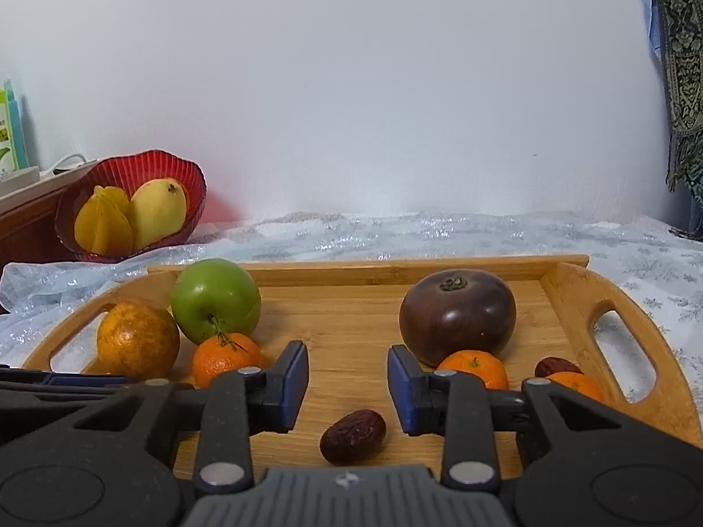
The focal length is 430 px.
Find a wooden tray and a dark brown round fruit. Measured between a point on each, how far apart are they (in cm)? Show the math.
Wooden tray: pixel (342, 308), depth ≈ 31.2 cm
Dark brown round fruit: pixel (454, 311), depth ≈ 21.8 cm
Gap in the image plane ≈ 6.1 cm
Depth gap = 31.2 - 21.8 = 9.4 cm
Total distance = √(gap in the image plane² + depth gap²) = √(6.1² + 9.4²) = 11.2 cm
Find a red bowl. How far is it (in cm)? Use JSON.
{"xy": [129, 173], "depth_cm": 60.5}
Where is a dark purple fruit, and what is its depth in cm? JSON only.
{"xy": [352, 440], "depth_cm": 17.3}
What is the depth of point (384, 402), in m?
0.216
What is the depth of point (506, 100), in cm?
56.8
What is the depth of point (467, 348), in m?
0.212
